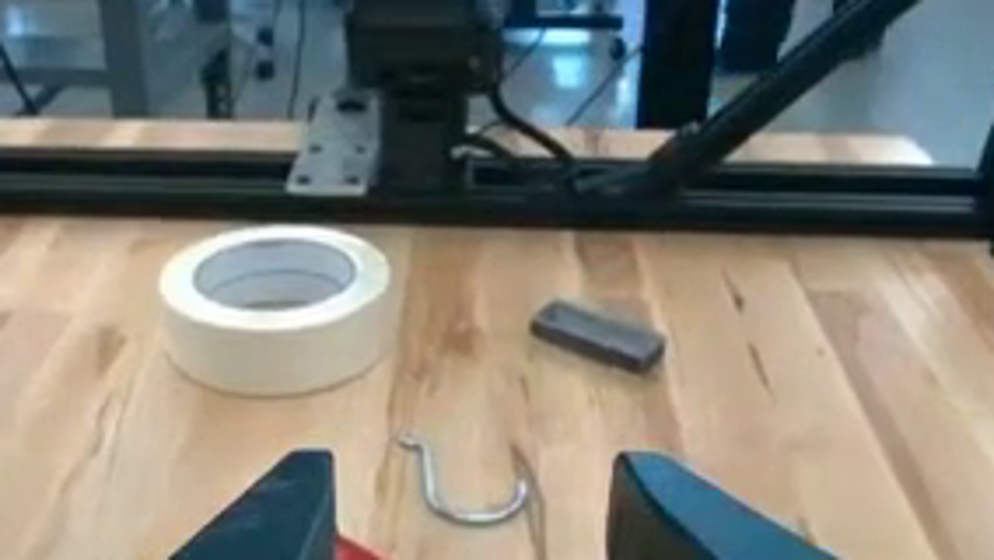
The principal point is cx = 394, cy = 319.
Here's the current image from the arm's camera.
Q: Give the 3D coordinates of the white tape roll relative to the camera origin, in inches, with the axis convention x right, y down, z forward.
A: -2.3, -0.6, 23.6
